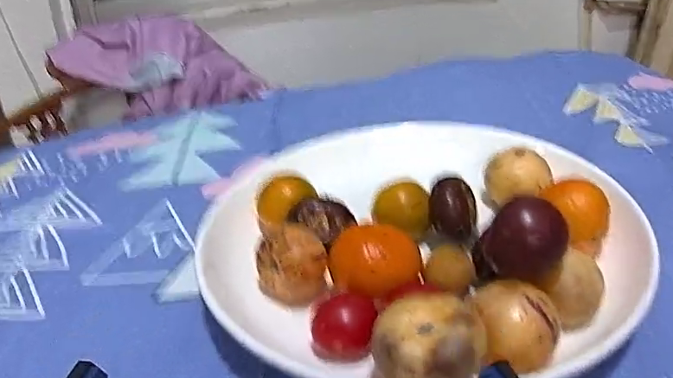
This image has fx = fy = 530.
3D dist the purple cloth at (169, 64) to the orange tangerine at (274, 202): 31.2 inches.
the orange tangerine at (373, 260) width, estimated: 1.8 inches.
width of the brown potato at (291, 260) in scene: 1.5 inches.
